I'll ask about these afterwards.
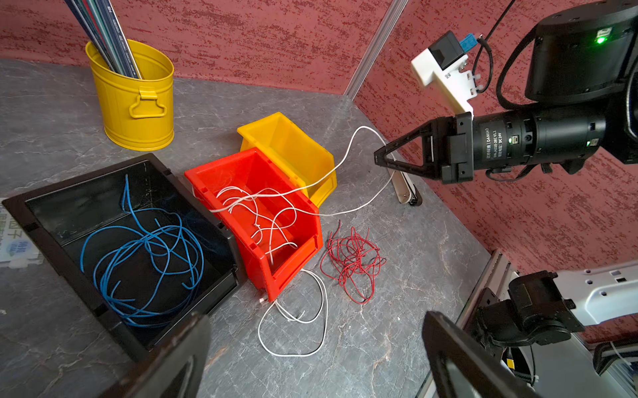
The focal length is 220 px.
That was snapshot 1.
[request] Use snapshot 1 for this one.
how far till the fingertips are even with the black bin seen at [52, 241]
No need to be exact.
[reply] ~3 in
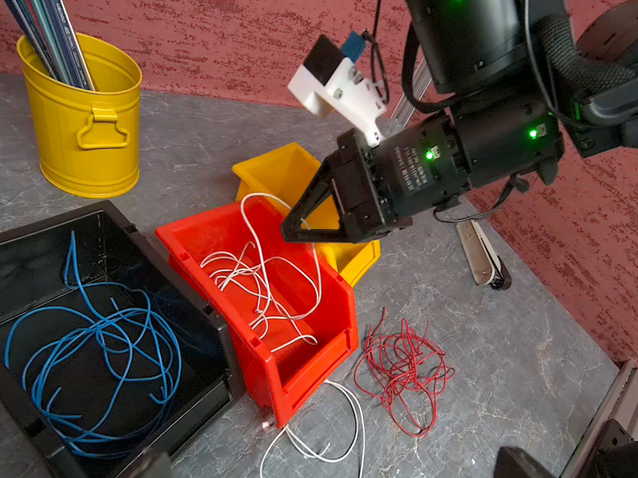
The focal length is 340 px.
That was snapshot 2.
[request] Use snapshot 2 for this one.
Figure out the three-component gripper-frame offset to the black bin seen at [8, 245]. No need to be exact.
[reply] Left by 9 in, up by 0 in, forward by 6 in
